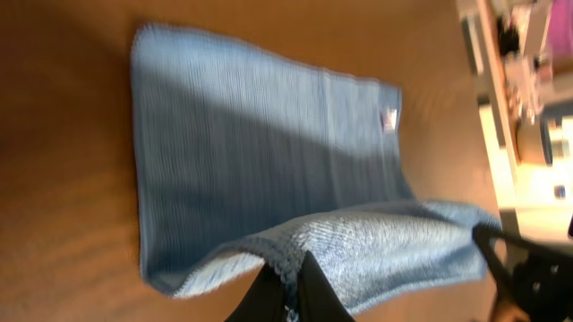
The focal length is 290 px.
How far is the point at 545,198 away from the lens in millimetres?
2993

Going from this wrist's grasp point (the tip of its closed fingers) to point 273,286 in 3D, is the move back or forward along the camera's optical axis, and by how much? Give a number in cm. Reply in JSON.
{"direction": "back", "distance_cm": 2.7}

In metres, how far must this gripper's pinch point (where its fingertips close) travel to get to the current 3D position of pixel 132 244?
0.10

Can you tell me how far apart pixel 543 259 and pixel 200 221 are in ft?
0.96

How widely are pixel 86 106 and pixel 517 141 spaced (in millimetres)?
1225

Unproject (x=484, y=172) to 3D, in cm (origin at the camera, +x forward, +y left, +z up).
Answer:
(70.7, -48.1, -2.6)

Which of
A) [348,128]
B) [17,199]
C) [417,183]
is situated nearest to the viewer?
[17,199]

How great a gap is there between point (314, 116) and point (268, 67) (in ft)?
0.21

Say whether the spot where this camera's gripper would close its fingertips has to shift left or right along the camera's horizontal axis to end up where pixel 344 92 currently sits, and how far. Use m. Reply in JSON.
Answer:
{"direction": "right", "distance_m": 0.059}

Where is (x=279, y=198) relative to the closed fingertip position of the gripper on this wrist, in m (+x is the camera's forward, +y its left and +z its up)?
(0.133, 0.006, 0.005)

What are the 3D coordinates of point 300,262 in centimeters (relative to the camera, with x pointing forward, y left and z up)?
(8.1, -0.3, -2.8)

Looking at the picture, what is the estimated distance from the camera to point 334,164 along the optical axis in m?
0.28

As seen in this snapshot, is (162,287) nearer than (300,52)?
Yes

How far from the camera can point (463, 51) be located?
2.217ft

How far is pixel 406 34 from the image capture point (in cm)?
44.1

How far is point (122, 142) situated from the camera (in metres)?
0.15

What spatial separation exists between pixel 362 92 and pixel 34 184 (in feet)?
0.97

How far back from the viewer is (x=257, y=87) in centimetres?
22.3

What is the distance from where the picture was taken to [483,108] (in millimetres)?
954

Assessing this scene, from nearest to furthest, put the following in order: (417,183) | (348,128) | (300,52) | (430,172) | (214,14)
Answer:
(214,14), (300,52), (348,128), (417,183), (430,172)

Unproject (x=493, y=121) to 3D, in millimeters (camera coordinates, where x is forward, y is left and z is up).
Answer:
(946, -673, 133)

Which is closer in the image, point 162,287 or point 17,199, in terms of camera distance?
point 17,199

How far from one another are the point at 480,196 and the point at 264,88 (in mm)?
642

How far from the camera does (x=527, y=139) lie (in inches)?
38.27

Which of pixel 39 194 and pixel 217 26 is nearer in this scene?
pixel 39 194

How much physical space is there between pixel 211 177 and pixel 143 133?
0.159ft

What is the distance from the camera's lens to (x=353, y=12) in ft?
1.11
